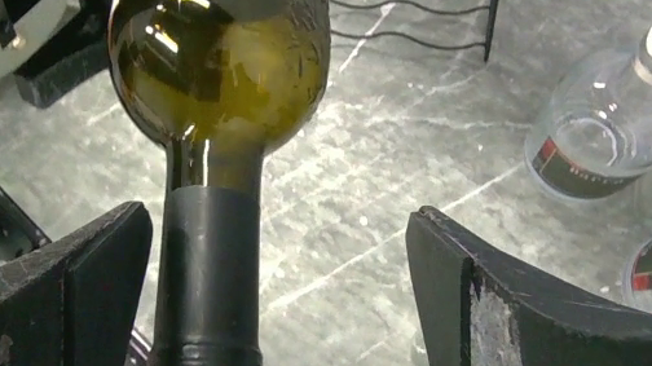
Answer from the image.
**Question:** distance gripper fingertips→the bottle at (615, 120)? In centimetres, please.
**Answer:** About 31.4 cm.

